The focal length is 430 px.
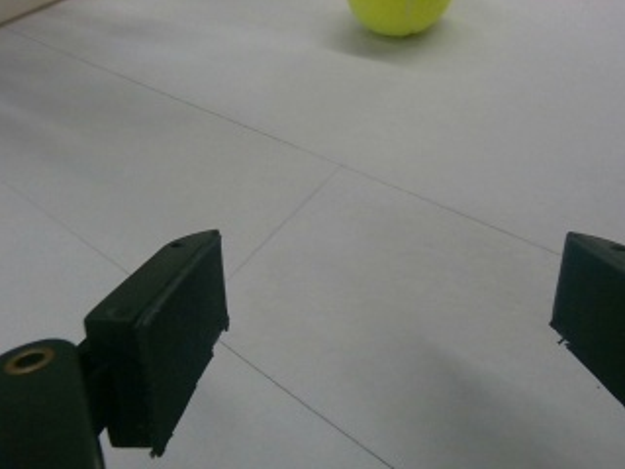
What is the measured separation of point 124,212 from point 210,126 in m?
0.07

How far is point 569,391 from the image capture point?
0.389 ft

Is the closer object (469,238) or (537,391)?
(537,391)

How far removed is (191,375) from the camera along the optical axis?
3.31 inches

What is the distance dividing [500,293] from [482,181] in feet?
0.18

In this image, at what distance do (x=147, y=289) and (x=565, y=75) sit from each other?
237mm

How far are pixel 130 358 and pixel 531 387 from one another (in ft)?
0.36

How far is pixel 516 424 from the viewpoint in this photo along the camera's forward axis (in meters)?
0.12

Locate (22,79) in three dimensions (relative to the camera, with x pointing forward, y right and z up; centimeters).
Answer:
(29.0, -18.6, 10.0)

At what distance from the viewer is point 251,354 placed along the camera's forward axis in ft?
0.47

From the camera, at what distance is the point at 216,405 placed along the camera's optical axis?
134mm

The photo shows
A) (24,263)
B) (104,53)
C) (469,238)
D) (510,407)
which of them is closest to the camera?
(510,407)

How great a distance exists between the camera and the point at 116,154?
0.23m

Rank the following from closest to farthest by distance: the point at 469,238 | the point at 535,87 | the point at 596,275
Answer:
the point at 596,275 < the point at 469,238 < the point at 535,87

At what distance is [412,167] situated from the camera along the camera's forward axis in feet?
0.62

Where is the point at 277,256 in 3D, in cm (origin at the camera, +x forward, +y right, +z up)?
(16.7, -1.3, -0.8)

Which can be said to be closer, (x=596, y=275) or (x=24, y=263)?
(x=596, y=275)

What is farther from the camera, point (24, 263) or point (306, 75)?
point (306, 75)

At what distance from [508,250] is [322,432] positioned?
9.2 cm

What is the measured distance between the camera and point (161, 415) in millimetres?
72

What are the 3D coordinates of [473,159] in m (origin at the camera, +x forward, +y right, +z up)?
(0.185, 0.072, 0.033)

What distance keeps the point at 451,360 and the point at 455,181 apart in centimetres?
8.1

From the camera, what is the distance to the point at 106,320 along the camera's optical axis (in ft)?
0.22
